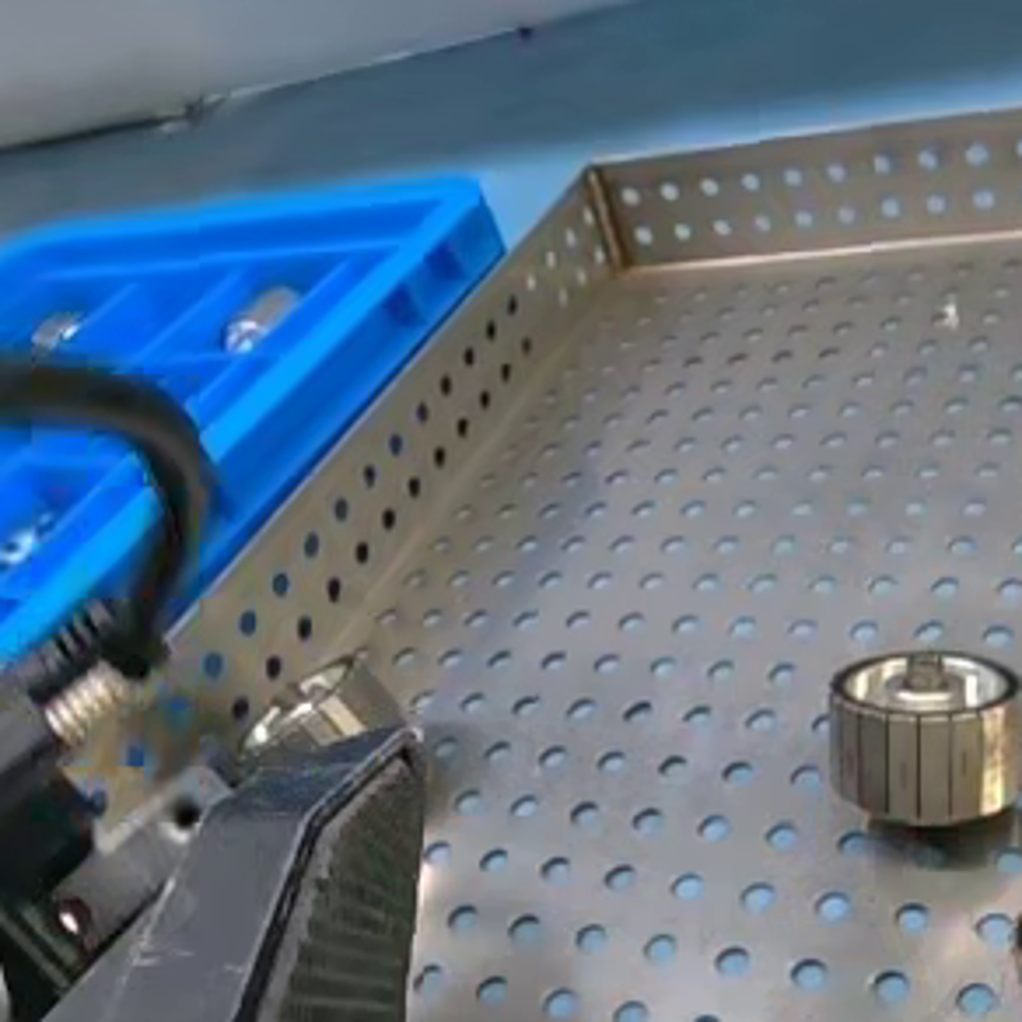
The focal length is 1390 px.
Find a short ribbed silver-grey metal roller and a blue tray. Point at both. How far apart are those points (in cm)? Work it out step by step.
Short ribbed silver-grey metal roller: at (932, 733), depth ≈ 24.2 cm
Blue tray: at (176, 288), depth ≈ 50.2 cm
Difference across the image ≈ 26.3 cm
Depth difference = 50.2 - 24.2 = 26.0 cm
Straight-line distance = sqrt(difference across the image^2 + depth difference^2) = sqrt(26.3^2 + 26.0^2) = 37.0 cm
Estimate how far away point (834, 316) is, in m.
0.407
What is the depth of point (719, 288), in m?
0.446
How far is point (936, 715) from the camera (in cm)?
24.2
